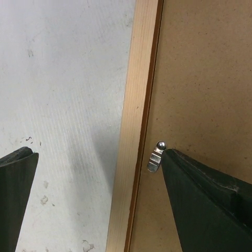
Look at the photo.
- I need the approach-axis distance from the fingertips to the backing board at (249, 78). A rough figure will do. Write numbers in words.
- Two centimetres.
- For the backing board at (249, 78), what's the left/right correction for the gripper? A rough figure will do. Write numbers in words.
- Right: eight centimetres.
